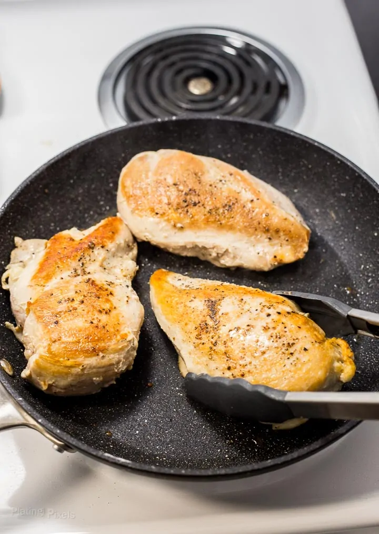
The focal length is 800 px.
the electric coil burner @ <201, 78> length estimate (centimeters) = 20
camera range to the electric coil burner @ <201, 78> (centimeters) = 82
